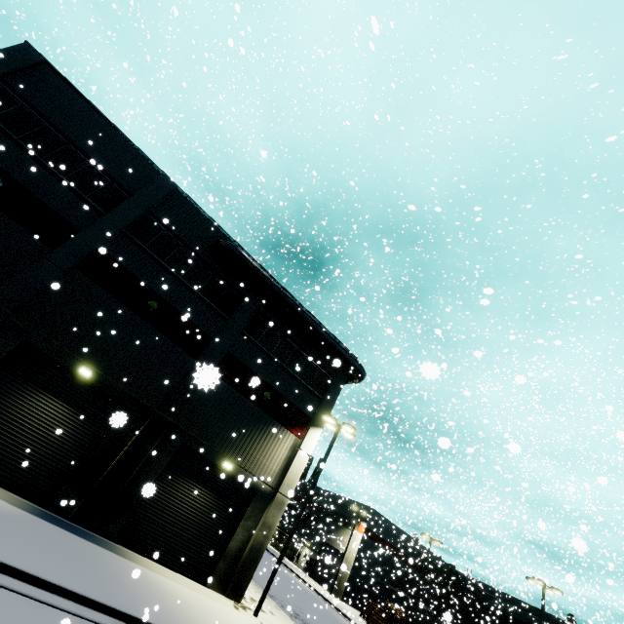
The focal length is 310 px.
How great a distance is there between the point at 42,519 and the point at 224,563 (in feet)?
27.4

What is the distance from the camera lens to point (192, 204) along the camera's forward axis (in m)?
18.4

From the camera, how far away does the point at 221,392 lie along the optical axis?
17.0 m

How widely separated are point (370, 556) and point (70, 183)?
51692 millimetres

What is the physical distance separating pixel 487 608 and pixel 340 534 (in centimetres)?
1864

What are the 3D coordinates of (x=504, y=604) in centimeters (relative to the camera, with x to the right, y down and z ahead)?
(2737, 4150, 4434)

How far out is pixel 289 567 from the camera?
39188mm

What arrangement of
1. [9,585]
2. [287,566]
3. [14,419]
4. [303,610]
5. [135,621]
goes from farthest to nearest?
1. [287,566]
2. [303,610]
3. [14,419]
4. [135,621]
5. [9,585]

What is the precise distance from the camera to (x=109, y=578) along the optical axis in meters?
9.95

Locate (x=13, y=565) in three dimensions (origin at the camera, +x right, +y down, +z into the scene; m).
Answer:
(-7.39, 6.28, 7.71)

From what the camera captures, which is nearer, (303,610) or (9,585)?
(9,585)

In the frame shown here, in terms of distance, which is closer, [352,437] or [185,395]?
[185,395]

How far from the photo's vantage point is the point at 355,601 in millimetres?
39656

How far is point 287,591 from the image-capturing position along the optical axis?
26.3 m

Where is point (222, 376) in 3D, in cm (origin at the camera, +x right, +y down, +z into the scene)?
(-491, 357, 1719)

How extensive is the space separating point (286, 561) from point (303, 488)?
13.5 meters

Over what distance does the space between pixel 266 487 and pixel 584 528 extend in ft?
45.9

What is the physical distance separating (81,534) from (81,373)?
6.17 m

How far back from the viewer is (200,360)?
16484mm

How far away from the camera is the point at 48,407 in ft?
42.9

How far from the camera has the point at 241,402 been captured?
57.3 ft

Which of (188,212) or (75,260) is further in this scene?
(188,212)

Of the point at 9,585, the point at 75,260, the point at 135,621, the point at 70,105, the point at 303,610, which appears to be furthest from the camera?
the point at 303,610
